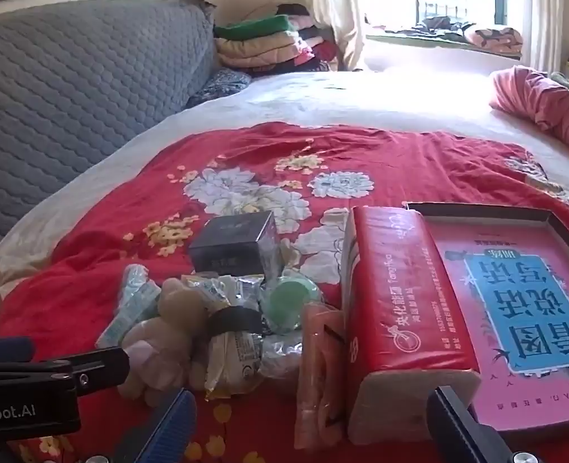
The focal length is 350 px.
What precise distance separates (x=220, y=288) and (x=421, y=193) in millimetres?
370

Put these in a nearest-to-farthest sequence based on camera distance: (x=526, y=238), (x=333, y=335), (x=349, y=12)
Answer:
(x=333, y=335) < (x=526, y=238) < (x=349, y=12)

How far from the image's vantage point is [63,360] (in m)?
0.115

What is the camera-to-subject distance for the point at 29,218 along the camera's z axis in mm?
625

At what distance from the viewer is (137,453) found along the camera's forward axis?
72 mm

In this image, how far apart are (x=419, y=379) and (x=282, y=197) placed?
1.311ft

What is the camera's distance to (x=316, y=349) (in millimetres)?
207

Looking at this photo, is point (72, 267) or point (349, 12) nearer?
point (72, 267)

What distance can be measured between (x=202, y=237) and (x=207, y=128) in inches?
27.31

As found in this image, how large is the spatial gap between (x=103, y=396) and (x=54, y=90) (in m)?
0.880

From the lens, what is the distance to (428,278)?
223 mm

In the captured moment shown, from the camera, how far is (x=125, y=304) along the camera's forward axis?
0.277 m

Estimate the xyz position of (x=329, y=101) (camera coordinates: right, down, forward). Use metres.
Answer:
(0.143, -0.443, 1.110)

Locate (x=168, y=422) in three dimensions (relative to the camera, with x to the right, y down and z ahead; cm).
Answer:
(-3.6, 5.5, 8.8)

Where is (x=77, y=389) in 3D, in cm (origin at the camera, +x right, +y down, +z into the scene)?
(-8.5, 5.8, 11.0)

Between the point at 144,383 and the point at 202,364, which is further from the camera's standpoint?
the point at 202,364

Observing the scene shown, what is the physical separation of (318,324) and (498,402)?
0.159 metres

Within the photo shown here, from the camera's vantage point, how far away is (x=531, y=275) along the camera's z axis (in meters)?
0.322

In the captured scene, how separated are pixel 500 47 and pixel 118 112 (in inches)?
117.79

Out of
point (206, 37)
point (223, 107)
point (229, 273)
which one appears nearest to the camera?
point (229, 273)

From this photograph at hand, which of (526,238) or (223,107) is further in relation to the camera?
(223,107)

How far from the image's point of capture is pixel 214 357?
23.6 cm

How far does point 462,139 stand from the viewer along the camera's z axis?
706 millimetres
